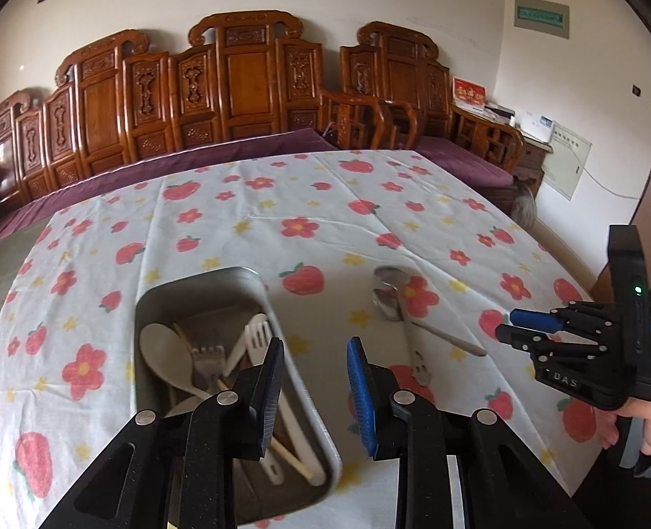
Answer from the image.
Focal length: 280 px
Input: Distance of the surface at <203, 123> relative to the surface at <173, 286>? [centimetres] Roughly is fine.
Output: 109
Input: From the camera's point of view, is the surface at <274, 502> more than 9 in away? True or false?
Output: False
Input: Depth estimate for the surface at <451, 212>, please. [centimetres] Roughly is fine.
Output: 48
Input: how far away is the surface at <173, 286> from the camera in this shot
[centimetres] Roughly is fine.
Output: 23
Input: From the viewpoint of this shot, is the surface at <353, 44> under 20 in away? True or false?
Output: False
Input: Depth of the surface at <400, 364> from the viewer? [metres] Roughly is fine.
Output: 0.24
